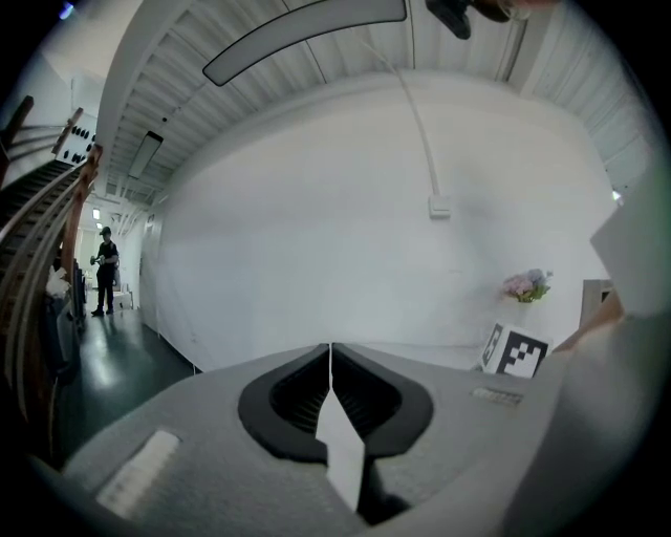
Tell me: the spot at (212, 232) or the spot at (372, 142), which is nearer the camera? Answer: the spot at (372, 142)
Tell me the distance between the camera and the spot at (425, 349). Answer in meters. Answer: 0.528 m
What's the distance to the spot at (358, 154) from the camera position, in meters? Answer: 0.724 m
Give me the range from the camera to the spot at (376, 316). Answer in meters. Answer: 0.649 m
What distance separates the spot at (282, 280) from the camera, in meters? Answer: 0.814 m
